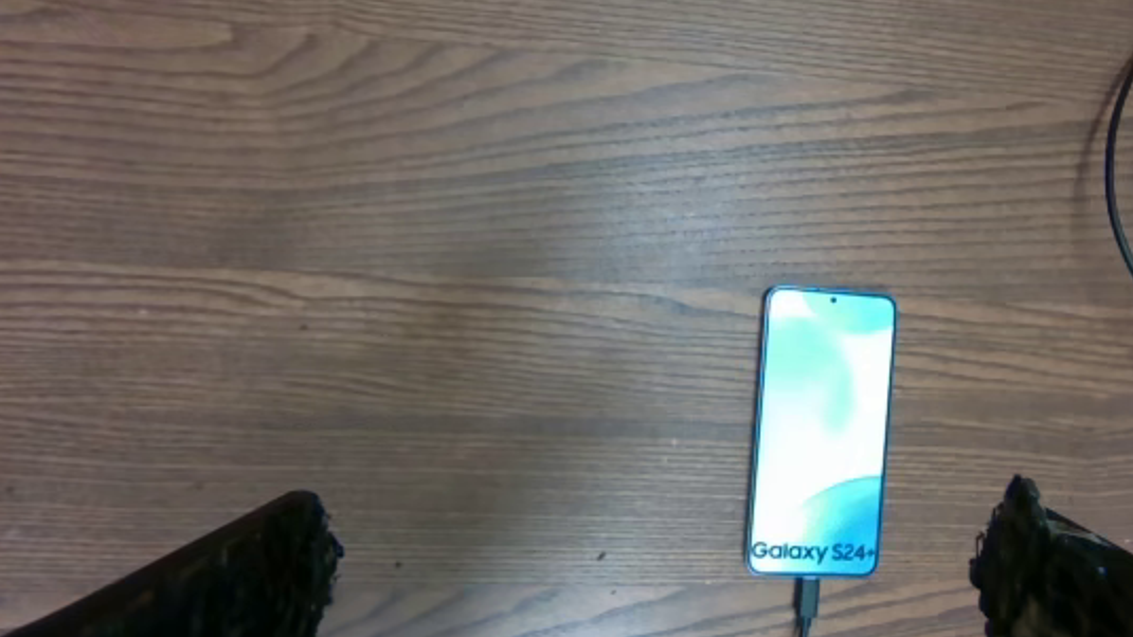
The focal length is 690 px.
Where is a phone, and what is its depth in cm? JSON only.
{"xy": [829, 329], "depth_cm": 37.7}
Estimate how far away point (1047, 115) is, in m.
0.407
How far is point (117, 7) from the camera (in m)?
0.334
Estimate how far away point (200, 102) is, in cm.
34.0
